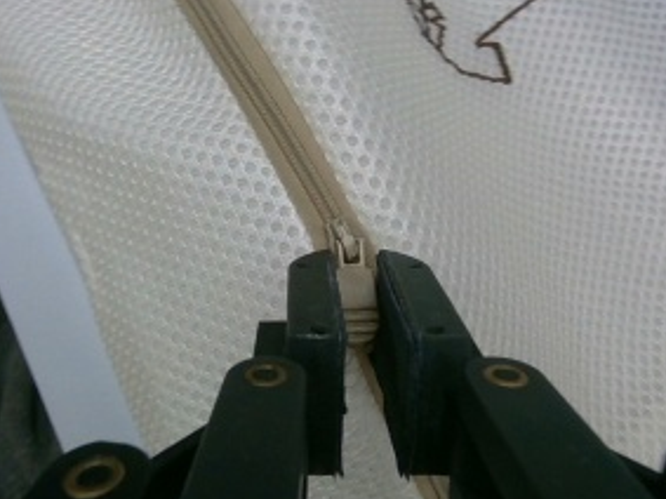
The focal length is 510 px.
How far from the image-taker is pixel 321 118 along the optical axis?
111mm

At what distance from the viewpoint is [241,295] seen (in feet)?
0.343

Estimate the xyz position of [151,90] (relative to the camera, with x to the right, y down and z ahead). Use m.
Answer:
(-0.045, -0.039, 0.124)

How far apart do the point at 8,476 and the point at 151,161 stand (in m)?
0.162

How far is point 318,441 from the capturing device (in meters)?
0.076

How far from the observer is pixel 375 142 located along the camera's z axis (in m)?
0.110

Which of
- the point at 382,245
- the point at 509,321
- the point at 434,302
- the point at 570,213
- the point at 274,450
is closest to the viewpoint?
the point at 274,450

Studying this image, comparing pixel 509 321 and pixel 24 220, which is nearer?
pixel 509 321

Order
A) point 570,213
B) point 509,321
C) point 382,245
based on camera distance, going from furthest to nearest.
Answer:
point 570,213
point 509,321
point 382,245

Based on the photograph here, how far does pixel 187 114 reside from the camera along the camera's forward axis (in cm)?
11.8

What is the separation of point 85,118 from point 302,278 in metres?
0.078

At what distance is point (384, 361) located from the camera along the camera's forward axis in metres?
0.090

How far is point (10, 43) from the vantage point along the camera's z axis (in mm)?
136

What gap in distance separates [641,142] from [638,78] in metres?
0.022

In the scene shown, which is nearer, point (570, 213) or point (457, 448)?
point (457, 448)

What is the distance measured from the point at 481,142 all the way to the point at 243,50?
0.082 meters

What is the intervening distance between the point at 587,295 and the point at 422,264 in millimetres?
85

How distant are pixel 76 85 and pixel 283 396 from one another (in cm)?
10.7

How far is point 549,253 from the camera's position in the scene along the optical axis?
0.516 feet

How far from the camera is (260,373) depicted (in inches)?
2.74

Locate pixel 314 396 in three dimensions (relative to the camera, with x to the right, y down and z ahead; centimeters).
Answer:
(-0.3, 2.2, 7.6)

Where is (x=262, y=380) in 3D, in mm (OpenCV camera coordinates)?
(-10, 18, 69)

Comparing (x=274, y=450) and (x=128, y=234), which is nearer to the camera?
(x=274, y=450)
